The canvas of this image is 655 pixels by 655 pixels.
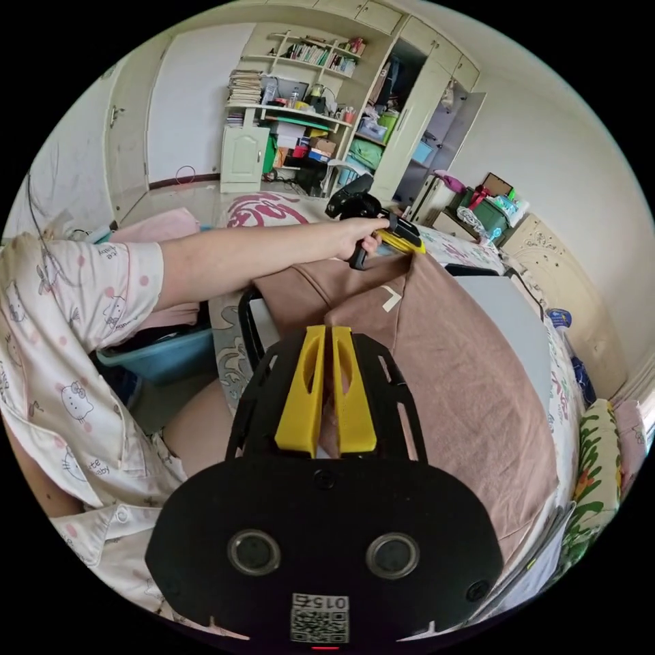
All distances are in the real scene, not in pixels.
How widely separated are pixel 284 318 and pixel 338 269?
144 mm

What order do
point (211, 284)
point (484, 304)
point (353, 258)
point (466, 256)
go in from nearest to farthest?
point (211, 284), point (353, 258), point (484, 304), point (466, 256)

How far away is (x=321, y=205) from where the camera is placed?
0.59 m

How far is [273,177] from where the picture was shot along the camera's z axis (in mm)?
2161

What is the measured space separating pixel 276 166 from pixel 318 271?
256.6 centimetres

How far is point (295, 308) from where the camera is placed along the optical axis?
256 mm

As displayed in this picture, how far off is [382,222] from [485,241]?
200.4 centimetres

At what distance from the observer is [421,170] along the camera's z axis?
2218 millimetres

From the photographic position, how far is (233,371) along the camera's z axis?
303 millimetres

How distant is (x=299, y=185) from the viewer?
2181 millimetres

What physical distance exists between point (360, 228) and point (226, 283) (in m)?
0.24

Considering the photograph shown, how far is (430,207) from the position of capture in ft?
6.48

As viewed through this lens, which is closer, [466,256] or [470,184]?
[466,256]

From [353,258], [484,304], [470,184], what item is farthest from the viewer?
[470,184]

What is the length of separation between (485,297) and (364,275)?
0.55 metres

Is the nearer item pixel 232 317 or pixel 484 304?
pixel 232 317

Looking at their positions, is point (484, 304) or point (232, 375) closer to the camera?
point (232, 375)

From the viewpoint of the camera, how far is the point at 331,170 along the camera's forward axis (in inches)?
67.37

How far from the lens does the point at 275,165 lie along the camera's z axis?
71.10 inches

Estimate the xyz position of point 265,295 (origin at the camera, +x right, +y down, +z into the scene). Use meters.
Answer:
(-0.088, -0.054, 0.259)

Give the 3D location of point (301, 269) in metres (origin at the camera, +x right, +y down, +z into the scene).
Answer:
(-0.043, -0.103, 0.297)

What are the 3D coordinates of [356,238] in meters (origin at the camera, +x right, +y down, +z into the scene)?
(0.049, -0.169, 0.319)

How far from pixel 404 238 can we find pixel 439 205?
250.4 centimetres
